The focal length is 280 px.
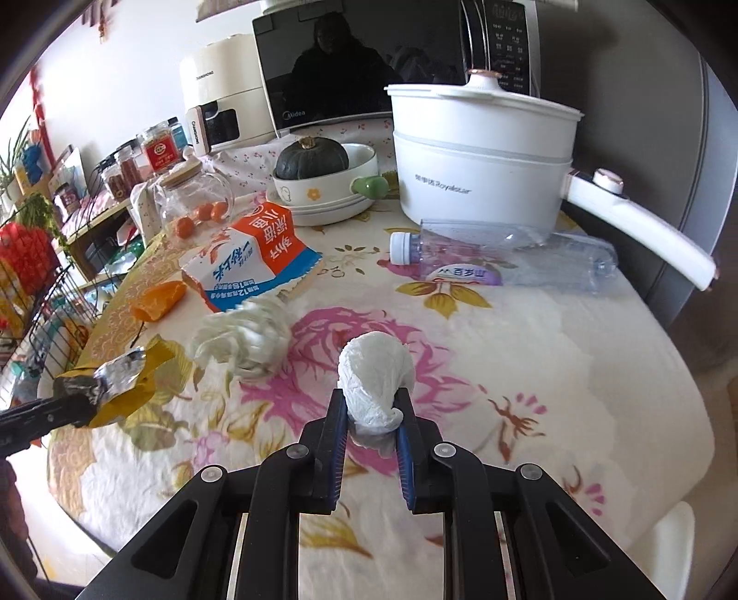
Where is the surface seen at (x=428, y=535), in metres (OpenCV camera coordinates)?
(0.033, 0.121, 0.128)

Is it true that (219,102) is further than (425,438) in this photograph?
Yes

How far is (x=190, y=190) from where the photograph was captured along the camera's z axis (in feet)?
1.163

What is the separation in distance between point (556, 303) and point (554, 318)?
0.022 m

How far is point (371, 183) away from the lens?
295 mm

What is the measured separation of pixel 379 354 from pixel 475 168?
0.680 ft

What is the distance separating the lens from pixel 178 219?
0.411m

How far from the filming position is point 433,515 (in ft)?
0.446

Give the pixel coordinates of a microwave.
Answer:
[351, 60]

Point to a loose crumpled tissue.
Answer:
[245,333]

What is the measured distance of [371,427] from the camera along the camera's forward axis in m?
0.101

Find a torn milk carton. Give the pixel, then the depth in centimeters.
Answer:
[258, 259], 26.4 centimeters

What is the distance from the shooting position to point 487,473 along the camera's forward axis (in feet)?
0.238

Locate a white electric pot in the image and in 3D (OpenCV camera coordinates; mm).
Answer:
(480,157), at (99, -151, 211)

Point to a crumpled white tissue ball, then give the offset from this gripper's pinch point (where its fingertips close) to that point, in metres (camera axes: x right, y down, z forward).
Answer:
(376, 374), offset (0.001, -0.016, -0.015)

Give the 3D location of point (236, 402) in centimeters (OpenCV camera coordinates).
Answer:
(-10.8, 6.3, 20.4)

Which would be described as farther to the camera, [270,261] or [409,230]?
[409,230]

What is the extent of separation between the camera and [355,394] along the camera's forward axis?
0.353 ft

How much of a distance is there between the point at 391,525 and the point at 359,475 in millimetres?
39

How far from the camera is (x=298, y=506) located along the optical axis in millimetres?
64

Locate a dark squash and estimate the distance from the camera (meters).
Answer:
(314, 162), 0.316 meters

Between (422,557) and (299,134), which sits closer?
(422,557)

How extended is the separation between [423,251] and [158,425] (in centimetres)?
28.4
